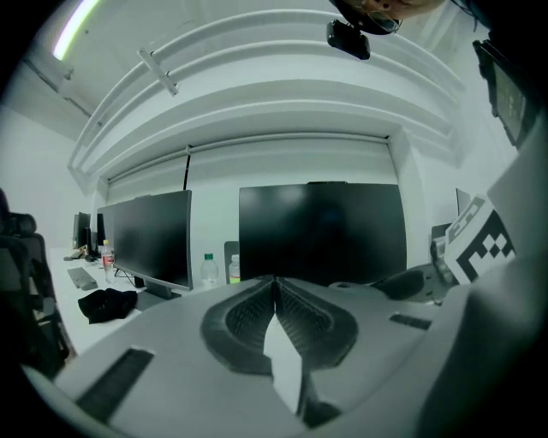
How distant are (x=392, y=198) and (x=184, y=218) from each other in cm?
65.7

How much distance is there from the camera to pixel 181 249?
1.101ft

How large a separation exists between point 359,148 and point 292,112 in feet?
1.913

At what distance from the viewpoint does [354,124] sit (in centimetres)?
73.6

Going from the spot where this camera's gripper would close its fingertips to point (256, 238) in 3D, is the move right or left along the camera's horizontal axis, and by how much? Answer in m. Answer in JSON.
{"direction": "left", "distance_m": 0.057}

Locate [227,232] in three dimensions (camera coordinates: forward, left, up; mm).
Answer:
(847, 320, -102)

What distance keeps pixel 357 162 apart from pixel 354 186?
69.1 cm

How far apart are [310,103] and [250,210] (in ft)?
2.793

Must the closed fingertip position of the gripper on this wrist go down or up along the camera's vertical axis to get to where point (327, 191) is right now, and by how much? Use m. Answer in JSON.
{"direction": "up", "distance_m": 0.128}

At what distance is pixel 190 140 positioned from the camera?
0.855 meters

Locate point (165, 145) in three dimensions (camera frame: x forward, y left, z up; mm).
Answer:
(842, 947, 625)

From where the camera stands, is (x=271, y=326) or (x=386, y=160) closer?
(x=271, y=326)

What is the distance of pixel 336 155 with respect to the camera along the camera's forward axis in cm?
84.4

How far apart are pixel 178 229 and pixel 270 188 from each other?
308mm

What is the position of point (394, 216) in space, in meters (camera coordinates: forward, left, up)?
(0.322, -0.379, 0.004)

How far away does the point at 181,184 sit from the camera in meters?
0.929

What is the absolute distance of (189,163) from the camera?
3.079 ft

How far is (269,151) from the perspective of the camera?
0.885 meters

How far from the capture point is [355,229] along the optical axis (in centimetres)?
32.9

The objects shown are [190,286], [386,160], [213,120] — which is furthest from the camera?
[386,160]

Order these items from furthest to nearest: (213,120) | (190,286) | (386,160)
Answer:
(386,160)
(213,120)
(190,286)

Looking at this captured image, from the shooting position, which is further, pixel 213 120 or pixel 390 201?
pixel 213 120

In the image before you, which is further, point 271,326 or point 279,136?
point 279,136

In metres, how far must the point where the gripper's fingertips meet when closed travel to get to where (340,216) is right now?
0.293

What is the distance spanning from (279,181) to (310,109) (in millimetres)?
531

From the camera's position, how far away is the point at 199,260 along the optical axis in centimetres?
84.4

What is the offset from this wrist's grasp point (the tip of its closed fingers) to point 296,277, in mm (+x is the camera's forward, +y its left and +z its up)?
(214, -52, -108)
